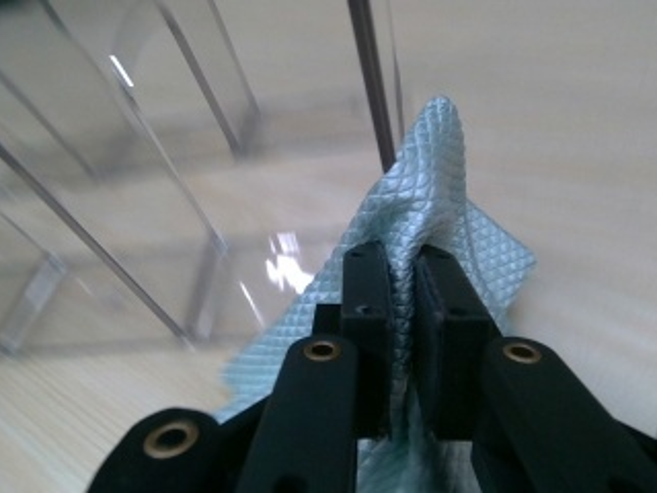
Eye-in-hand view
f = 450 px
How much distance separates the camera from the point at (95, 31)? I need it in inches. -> 15.3 inches
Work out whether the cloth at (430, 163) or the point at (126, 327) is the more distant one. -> the point at (126, 327)
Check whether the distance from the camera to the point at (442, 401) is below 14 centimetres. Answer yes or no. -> yes
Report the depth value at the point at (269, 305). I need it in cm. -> 16.4 centimetres
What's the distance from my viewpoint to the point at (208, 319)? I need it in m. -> 0.168 metres
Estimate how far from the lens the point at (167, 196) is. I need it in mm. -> 221 millimetres
